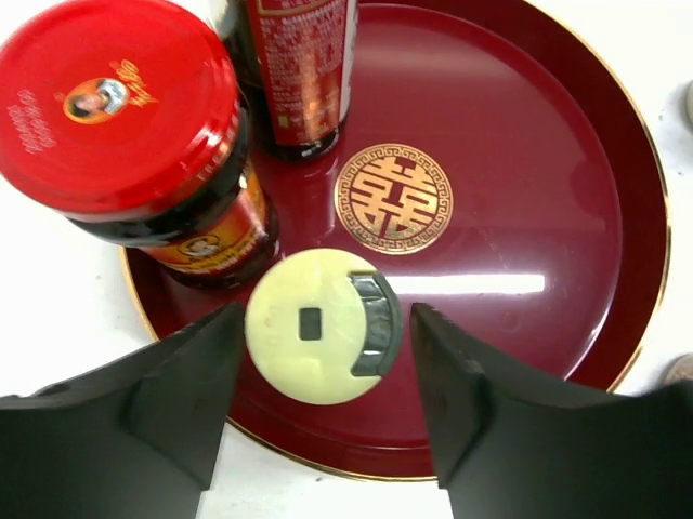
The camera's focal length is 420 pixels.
### Pick the farther one: the surface at (83, 182) or the surface at (602, 200).
the surface at (602, 200)

### In this picture, how far from the camera is the surface at (200, 162)? No need to be exact.
0.11 m

### Does the surface at (669, 311) appear closer to the camera than the surface at (115, 434) in this picture? Answer yes or no.
no

### How far away does the surface at (622, 490) sit from the point where this was shot? No need to be exact.
0.04 m

### If I'm looking through this camera, how far away is the surface at (648, 371)? No need to be exact.
0.24 m

### distance from the surface at (602, 200) to the surface at (669, 311)? No need to be exact.
0.08 m

